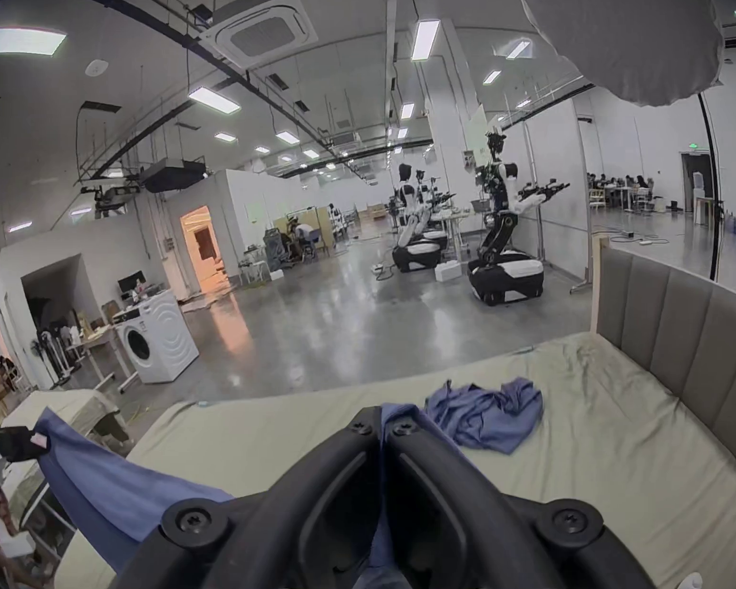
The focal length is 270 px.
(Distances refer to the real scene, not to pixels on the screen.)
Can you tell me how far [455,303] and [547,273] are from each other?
124.1 cm

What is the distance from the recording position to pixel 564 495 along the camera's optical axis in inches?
14.08

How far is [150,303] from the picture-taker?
215.2cm

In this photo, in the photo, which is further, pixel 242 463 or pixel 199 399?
pixel 199 399

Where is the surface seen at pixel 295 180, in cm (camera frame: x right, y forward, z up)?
(-219.1, 743.8, 339.2)

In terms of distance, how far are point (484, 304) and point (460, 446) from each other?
2.015m

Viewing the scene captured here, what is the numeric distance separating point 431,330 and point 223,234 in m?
6.555

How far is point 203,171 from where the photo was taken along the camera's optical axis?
19.736 ft

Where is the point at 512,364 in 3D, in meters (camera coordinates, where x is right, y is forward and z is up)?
(0.506, 0.840, -0.244)

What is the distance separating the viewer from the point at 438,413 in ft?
2.233

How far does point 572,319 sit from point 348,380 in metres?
1.779

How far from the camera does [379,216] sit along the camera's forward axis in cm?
752.7

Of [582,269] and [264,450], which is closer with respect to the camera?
[264,450]

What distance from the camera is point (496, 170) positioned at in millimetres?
1971

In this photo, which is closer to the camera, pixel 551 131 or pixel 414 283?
pixel 551 131

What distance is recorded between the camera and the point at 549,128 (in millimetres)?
1969

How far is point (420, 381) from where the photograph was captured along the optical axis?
0.906m
